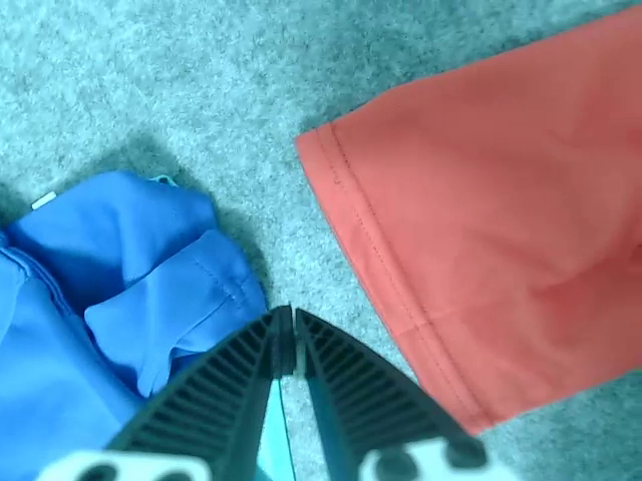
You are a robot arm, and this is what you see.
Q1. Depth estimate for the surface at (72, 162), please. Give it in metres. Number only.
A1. 0.199

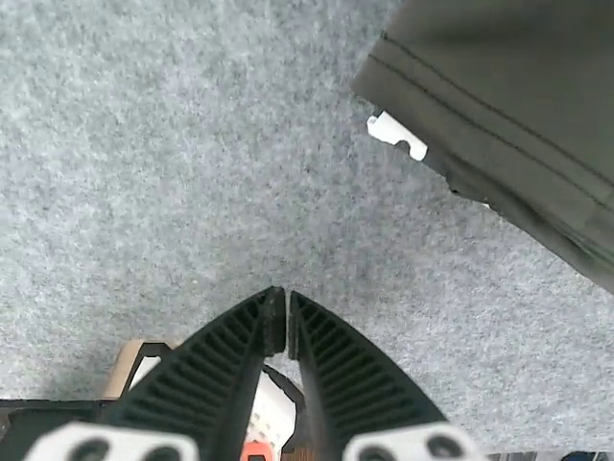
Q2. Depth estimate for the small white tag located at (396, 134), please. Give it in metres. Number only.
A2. 0.170

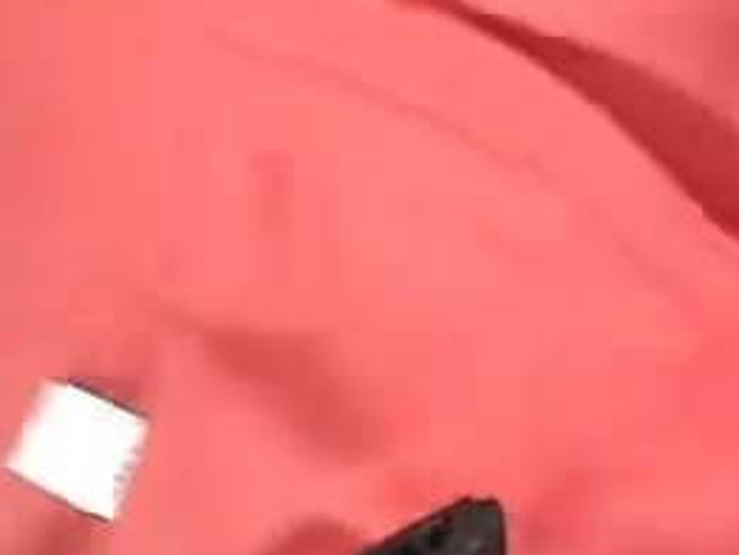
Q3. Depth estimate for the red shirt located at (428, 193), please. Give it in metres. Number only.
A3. 0.205

